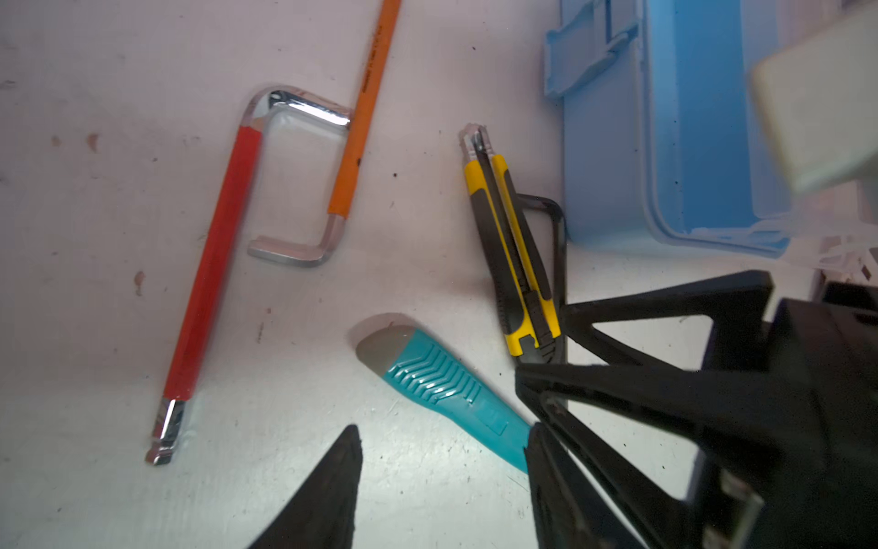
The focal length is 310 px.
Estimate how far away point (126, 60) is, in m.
0.149
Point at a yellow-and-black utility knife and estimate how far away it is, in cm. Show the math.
Position in the image: (526, 305)
Endpoints: (483, 249), (533, 237)
Span in the image = √((533 − 483)² + (249 − 237)²) = 51 px
Actual span ≈ 3.6 cm
Depth = focal length × actual span / span in the image = 310 × 3.6 / 51 = 21.9 cm
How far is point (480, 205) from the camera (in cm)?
20.1
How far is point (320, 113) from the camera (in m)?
0.177
